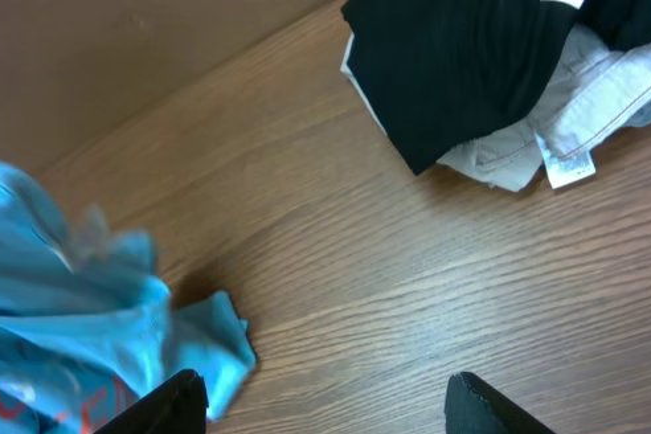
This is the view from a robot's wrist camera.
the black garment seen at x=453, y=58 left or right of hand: Right.
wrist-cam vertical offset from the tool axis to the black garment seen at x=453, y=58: 5.9 centimeters up.
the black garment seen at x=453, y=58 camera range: 31.5 centimeters.
